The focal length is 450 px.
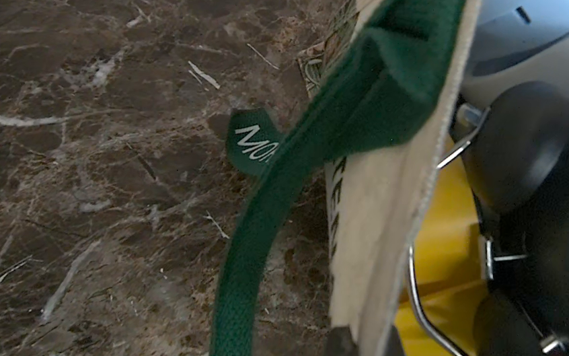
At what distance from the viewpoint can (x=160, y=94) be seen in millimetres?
301

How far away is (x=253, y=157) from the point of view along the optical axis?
28.8 centimetres

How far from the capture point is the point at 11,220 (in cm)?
27.5

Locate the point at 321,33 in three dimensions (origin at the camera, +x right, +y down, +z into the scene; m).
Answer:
(0.028, -0.102, 0.329)

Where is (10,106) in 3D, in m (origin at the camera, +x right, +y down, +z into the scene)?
(-0.154, -0.041, 0.286)

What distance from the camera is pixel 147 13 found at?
0.312 m

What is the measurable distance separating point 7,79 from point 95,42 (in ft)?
0.165

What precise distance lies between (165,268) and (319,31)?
0.180 metres

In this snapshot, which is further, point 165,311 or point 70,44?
point 70,44

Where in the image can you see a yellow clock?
(446, 250)

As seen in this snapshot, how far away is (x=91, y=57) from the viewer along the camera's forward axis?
0.299 meters

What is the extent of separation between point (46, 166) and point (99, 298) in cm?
7.5

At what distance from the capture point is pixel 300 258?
0.958ft

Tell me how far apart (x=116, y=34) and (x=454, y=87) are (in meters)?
0.276

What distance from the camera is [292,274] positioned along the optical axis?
289 mm

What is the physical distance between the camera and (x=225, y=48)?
314mm
